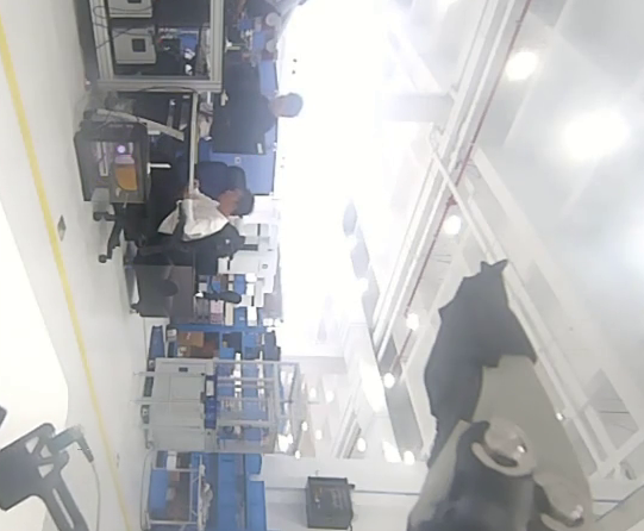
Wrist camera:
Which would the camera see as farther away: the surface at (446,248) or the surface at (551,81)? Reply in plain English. That's the surface at (446,248).
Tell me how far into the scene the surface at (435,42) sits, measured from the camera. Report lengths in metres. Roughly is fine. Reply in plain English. Estimated at 7.7 m.
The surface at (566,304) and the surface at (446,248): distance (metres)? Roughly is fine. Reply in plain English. Estimated: 2.1 m.
